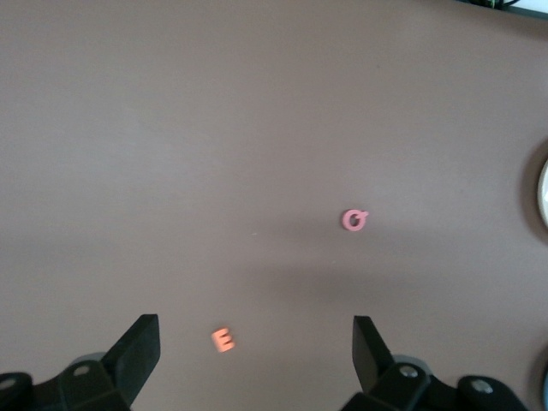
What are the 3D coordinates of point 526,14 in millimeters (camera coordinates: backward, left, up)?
(-511, -385, 300)

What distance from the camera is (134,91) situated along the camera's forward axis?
456 millimetres

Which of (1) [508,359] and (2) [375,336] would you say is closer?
(2) [375,336]

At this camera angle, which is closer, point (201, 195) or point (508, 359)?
point (201, 195)

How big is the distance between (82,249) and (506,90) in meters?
0.679

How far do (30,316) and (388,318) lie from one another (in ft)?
1.713

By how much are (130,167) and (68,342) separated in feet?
0.870

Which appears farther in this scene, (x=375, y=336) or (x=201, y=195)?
(x=201, y=195)

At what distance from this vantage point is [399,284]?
51.5 centimetres

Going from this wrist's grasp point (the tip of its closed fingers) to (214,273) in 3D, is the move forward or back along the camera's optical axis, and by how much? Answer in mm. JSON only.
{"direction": "forward", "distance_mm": 319}

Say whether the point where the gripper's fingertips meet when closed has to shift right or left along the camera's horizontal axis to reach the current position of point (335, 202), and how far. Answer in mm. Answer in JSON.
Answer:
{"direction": "right", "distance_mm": 98}

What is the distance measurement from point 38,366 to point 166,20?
518mm

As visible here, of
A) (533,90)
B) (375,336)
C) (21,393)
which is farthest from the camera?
(533,90)

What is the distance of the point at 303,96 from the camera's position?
482 millimetres

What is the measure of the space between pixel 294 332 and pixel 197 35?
1.486ft

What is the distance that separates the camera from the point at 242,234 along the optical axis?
484 millimetres

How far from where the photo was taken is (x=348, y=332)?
20.08 inches

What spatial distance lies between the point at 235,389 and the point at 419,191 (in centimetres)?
41.0

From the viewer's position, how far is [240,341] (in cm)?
49.3

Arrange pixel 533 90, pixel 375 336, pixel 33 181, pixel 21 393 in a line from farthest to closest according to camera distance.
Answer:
pixel 533 90 → pixel 33 181 → pixel 375 336 → pixel 21 393

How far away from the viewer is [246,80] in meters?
0.471

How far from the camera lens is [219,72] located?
467 mm

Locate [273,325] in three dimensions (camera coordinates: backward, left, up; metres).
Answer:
(-0.497, 0.005, -0.175)

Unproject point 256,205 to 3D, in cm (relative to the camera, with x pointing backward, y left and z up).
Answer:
(-48.4, 2.9, 0.6)

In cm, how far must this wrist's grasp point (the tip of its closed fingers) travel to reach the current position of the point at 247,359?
37.1

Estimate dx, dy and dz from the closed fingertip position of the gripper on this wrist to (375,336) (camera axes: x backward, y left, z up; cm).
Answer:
(3.6, -4.9, 1.3)

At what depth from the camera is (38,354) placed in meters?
0.464
